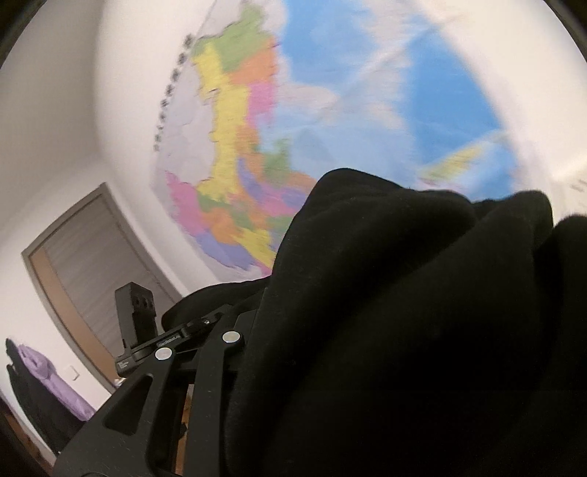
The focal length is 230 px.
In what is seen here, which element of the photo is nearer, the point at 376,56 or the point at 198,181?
the point at 376,56

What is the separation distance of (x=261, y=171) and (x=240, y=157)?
2.04 inches

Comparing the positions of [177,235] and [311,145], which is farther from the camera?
[177,235]

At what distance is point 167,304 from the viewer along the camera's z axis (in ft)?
4.473

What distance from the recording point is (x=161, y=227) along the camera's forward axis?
0.955 metres

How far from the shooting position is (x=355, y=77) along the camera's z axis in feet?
0.681

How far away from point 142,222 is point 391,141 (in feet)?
4.697

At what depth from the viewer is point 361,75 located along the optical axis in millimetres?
201

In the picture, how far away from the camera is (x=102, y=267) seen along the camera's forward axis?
1126 mm

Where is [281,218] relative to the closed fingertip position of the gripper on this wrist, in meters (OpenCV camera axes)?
(-0.027, -0.068, 0.296)

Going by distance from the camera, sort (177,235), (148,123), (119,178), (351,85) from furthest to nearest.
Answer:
(119,178), (177,235), (148,123), (351,85)

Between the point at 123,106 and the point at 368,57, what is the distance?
0.847m

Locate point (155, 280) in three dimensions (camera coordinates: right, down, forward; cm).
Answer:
(-98.0, 31.9, 135.9)

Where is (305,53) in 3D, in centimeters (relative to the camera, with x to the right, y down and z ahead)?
(1.3, -22.6, 21.5)

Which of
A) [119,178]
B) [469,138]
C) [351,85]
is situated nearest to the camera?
[469,138]

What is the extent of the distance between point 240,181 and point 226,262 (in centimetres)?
36.1

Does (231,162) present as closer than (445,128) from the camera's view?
No

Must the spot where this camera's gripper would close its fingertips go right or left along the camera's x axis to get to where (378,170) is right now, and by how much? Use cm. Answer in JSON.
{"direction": "right", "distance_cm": 10.4}

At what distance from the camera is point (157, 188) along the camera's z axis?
0.720 meters

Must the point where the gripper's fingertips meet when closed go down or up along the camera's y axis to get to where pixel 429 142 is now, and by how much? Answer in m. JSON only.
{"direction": "up", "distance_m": 0.141}

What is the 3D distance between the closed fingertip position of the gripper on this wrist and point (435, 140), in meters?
0.223

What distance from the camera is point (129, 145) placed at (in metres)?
0.680

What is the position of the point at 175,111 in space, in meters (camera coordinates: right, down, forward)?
(-0.273, -0.284, 0.411)

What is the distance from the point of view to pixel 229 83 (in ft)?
0.986

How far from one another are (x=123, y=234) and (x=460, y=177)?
5.808 ft

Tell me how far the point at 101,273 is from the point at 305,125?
162.6 centimetres

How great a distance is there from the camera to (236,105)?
321 mm
